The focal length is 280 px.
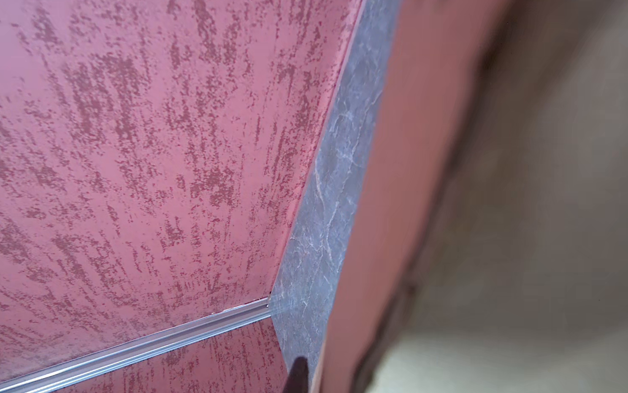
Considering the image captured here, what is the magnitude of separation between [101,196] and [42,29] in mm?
155

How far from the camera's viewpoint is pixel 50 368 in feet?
1.737

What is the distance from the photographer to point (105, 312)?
0.468m

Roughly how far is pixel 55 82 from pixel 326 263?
0.294m

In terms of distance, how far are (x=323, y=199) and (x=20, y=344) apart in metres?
0.521

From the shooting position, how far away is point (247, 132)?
0.315 metres

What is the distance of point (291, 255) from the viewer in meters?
0.471

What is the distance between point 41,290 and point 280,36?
418 millimetres

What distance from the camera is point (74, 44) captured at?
0.653 ft

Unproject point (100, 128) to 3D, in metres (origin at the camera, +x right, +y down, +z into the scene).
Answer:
(-0.182, -0.054, 0.247)

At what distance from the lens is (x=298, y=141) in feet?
1.174

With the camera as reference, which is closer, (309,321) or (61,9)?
(61,9)

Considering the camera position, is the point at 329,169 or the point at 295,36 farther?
the point at 329,169

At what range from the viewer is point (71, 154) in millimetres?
253

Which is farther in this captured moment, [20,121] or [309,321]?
[309,321]

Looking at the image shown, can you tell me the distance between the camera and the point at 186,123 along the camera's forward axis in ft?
0.909

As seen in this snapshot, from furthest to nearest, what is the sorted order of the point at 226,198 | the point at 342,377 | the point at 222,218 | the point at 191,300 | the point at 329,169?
the point at 191,300, the point at 222,218, the point at 226,198, the point at 329,169, the point at 342,377

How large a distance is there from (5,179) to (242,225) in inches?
9.97

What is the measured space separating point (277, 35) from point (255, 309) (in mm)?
605

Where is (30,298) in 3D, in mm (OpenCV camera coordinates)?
(-366, 125, 367)

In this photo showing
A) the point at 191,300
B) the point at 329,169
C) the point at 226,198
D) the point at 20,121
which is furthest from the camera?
the point at 191,300

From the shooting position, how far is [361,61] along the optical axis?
243 mm

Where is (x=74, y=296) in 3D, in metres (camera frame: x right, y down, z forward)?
(-0.340, 0.134, 0.403)
